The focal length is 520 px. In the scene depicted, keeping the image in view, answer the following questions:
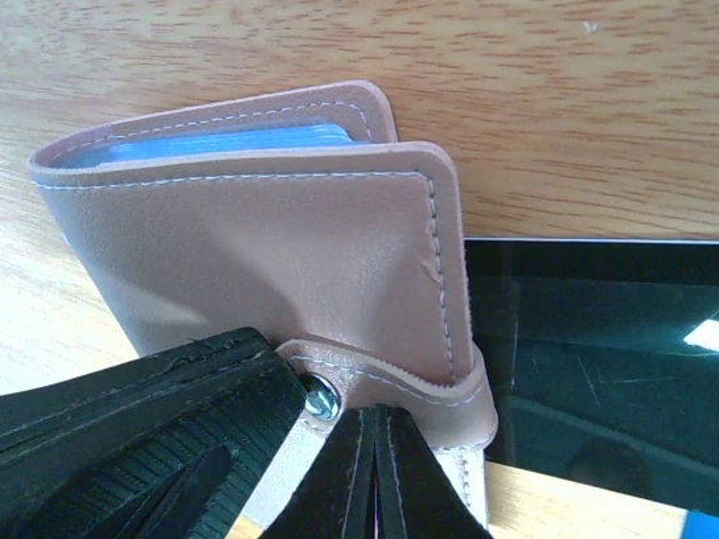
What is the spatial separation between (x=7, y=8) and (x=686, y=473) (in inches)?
6.29

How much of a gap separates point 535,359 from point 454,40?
55 millimetres

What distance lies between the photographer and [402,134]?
0.263 ft

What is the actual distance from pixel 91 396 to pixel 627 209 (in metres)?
0.08

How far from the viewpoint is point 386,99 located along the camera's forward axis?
7.8 centimetres

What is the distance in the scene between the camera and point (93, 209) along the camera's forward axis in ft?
0.32

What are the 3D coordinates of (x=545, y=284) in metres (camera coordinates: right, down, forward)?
(0.030, 0.002, 0.082)

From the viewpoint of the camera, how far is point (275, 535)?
0.06m

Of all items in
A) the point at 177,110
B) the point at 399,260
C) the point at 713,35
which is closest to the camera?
the point at 713,35

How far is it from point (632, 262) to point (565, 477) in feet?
0.17

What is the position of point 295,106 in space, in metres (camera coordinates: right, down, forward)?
(-0.010, -0.027, 0.084)

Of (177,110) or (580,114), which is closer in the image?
(580,114)

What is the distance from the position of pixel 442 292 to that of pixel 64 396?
2.38 inches

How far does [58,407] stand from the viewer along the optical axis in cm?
8.0

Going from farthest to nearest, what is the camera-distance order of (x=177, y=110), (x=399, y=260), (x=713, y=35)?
(x=177, y=110)
(x=399, y=260)
(x=713, y=35)

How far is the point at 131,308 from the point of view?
0.368 feet

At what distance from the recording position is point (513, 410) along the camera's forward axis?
10.1 cm

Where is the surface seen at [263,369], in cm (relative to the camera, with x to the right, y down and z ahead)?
(-1.6, 1.7, 9.1)

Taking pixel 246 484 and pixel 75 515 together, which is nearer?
pixel 75 515

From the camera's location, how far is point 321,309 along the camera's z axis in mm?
90

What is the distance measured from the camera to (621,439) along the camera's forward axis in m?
0.09
